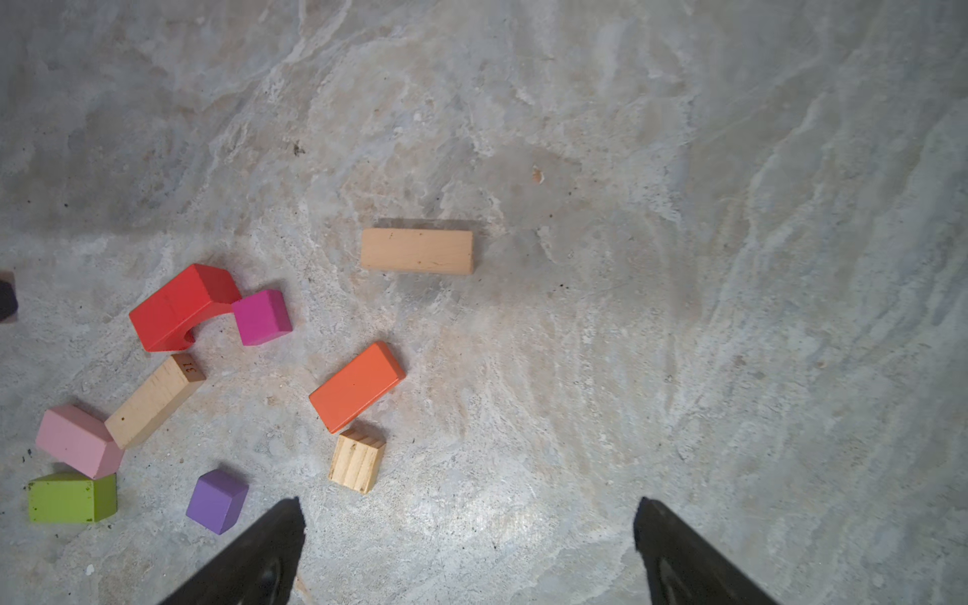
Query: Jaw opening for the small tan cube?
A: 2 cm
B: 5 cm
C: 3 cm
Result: C
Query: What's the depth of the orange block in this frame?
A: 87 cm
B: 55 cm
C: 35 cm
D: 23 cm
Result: D
